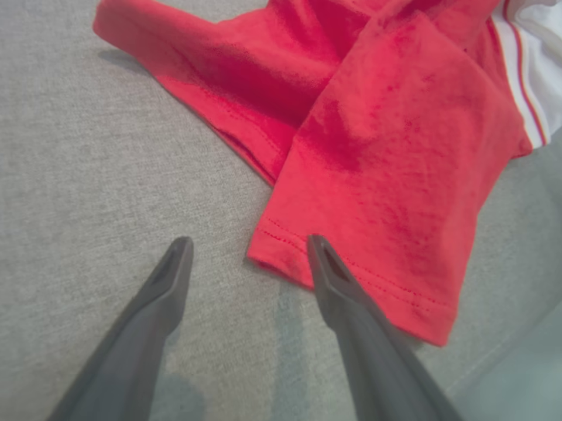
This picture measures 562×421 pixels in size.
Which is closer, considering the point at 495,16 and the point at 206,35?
the point at 206,35

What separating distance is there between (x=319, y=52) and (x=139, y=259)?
146mm

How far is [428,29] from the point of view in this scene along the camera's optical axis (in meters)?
0.140

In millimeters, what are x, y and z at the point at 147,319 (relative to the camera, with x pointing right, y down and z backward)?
(-33, 27, -67)

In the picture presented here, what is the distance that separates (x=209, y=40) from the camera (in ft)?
0.411

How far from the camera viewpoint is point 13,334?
7.9cm

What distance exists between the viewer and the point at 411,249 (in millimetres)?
137

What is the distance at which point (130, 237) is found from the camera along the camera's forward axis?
0.346 ft

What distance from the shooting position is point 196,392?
97 millimetres

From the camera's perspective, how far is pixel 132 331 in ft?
0.208

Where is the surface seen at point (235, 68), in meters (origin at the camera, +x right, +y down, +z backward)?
(-0.021, -0.065, -0.134)

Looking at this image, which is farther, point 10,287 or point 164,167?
point 164,167

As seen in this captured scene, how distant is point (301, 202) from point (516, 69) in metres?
0.200

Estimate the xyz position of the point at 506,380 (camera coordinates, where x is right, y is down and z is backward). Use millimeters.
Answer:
(131, 99, -169)

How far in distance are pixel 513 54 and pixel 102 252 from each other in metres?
0.283

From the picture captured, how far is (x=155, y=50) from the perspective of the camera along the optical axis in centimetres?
13.3

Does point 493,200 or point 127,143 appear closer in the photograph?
point 127,143

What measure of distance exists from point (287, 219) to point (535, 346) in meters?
0.192

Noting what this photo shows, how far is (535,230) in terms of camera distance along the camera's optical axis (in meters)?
0.235

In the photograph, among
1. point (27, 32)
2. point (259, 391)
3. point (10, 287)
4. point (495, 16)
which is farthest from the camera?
point (495, 16)

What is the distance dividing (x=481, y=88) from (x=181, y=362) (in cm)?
16.4

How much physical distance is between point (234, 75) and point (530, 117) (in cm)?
21.4

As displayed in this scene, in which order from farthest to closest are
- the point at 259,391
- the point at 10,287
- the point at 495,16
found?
the point at 495,16, the point at 259,391, the point at 10,287
